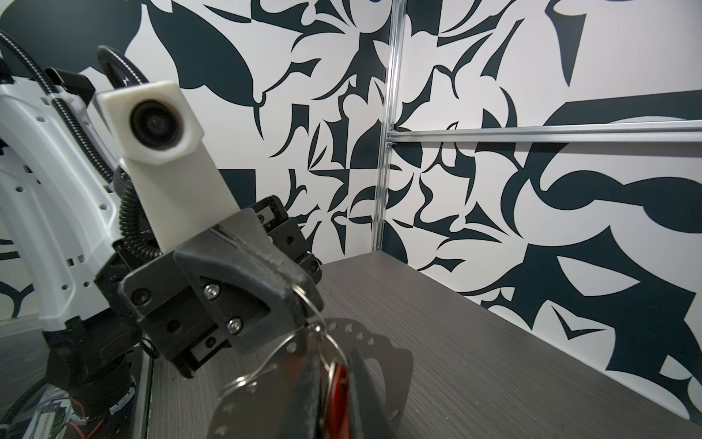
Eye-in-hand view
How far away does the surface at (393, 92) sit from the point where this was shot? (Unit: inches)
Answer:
Around 32.3 in.
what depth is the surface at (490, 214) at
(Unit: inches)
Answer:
Around 24.5 in.
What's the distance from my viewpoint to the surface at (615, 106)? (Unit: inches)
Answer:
Around 16.9 in.
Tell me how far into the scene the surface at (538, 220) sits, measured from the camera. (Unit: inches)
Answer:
Around 21.2 in.
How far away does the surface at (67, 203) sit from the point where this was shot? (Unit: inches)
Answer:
Around 9.6 in.
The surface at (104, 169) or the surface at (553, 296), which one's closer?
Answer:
The surface at (104, 169).
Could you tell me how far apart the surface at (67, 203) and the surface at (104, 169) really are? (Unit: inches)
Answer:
Around 2.1 in.
